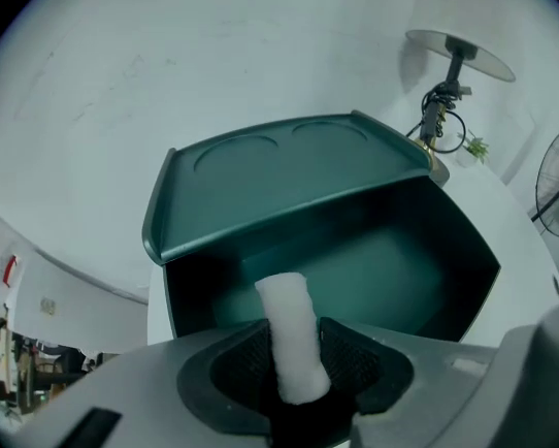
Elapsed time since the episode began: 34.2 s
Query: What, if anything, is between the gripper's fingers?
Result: A white cylindrical object
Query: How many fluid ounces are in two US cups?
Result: 16 fluid ounces
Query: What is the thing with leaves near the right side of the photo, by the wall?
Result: It is a small green plant.
Query: Is the surface at (260,180) nearer than 2 inches to the camera or not? (yes/no)
Result: no
Query: please estimate depth for the white roll seen at (290,330)
Result: 3.4 inches from the camera.
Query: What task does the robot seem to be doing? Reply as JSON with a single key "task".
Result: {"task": "moving a white cylindrical object into or out of an open container"}
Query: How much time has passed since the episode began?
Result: 34.2 seconds
Query: what is distance of the surface at (298,137) to the camera
Result: Roughly 5.7 inches.
